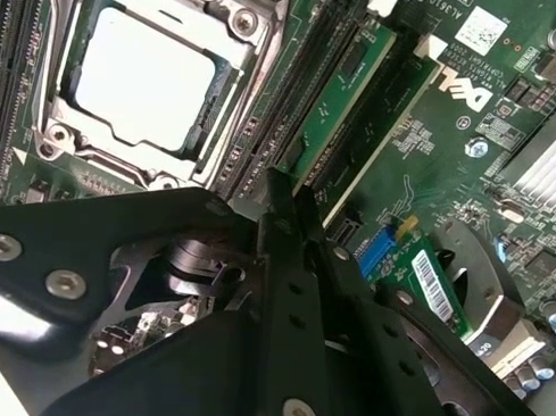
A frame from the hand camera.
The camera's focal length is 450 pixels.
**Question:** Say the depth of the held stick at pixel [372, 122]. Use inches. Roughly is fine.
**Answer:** 6 in

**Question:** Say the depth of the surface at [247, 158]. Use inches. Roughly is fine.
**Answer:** 7 in

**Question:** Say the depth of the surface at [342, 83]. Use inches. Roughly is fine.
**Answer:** 6 in

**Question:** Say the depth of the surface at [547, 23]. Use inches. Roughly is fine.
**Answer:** 6 in

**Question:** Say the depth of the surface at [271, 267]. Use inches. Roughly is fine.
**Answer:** 4 in

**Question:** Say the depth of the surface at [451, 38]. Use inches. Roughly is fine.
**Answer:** 6 in

